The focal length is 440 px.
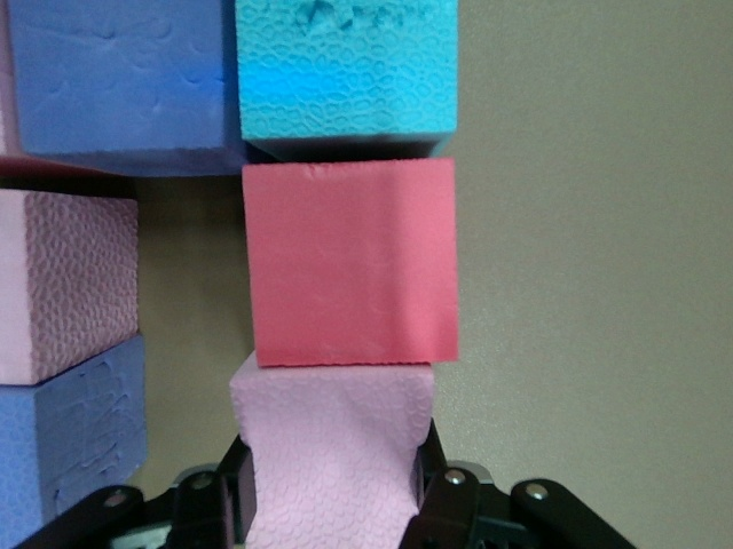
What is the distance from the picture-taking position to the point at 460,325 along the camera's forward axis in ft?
0.625

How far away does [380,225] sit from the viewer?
125 mm

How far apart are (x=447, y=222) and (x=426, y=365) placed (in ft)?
0.138

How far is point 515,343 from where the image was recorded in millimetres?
191

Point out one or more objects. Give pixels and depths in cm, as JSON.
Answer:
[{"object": "pale pink cube", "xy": [332, 452], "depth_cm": 13.0}, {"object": "red cube", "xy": [353, 261], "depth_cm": 12.7}]

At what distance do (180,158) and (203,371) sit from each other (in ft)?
0.320

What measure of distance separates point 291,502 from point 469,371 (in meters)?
0.094

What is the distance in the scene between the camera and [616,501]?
200 mm

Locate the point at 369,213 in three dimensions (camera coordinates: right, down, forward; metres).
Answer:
(0.000, -0.018, 0.125)

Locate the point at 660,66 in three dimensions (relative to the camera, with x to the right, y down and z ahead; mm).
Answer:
(117, -84, 176)

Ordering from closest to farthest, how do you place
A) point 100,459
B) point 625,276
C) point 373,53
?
point 373,53 < point 100,459 < point 625,276

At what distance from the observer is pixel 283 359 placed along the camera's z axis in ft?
0.425

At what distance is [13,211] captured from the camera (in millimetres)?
128

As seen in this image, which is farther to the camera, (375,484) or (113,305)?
(113,305)

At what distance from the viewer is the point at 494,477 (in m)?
0.199

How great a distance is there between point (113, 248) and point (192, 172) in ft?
0.140

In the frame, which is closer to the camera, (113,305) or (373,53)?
(373,53)

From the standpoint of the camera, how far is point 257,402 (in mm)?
126
